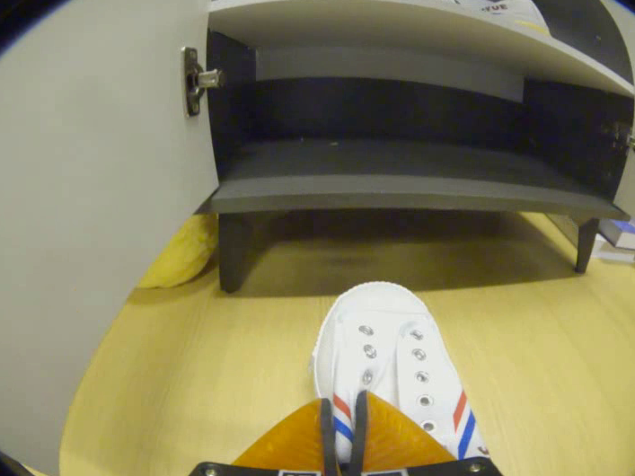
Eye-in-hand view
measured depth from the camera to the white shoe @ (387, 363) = 14.6 cm
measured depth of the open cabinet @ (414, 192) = 22.4 cm
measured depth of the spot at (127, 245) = 12.1 cm
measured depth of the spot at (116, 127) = 10.4 cm
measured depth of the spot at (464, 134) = 49.7 cm
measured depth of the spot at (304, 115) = 48.6 cm
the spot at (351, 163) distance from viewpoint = 30.4 cm
